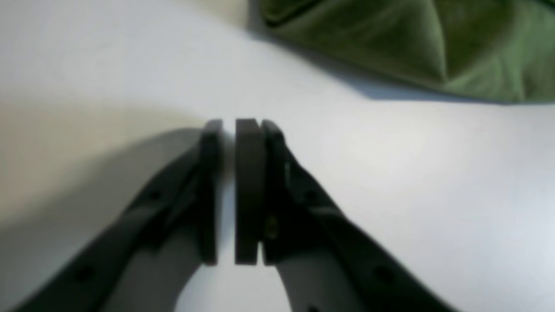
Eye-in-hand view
Which of the point at x=524, y=307 and the point at x=337, y=31 is the camera farther from?
Probably the point at x=524, y=307.

What's the range from the camera to the point at x=291, y=29?
That's 4.9 inches.

So how far away from us is the point at x=26, y=196 in this picture?
Depth: 4.3 inches.

How far is the point at x=46, y=84 from where the picture was taken?
That's 4.4 inches.

Say how far the point at x=26, y=196 is from the point at x=5, y=298.
Looks like 1.5 inches.

